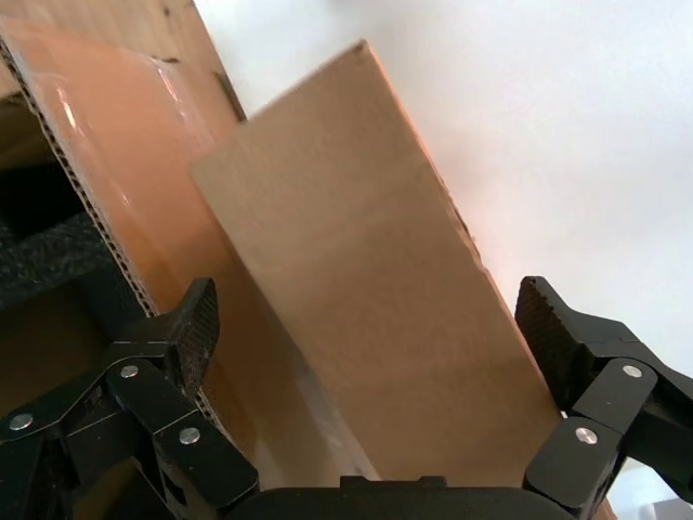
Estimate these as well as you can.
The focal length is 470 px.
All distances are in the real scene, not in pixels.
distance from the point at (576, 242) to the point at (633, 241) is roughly 41 mm
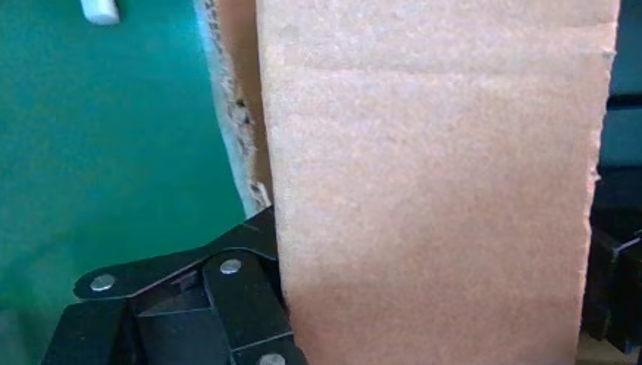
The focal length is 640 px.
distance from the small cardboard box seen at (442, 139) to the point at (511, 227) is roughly 20 mm
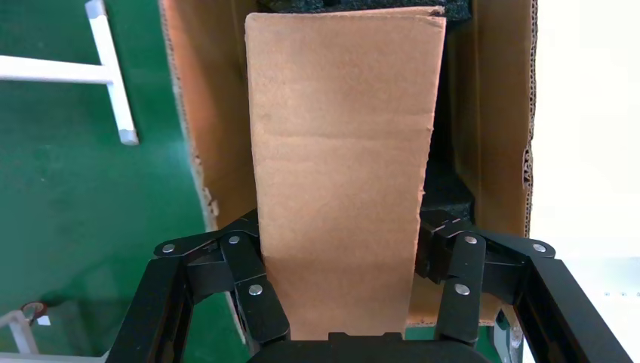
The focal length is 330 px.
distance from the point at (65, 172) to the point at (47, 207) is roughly 260 mm
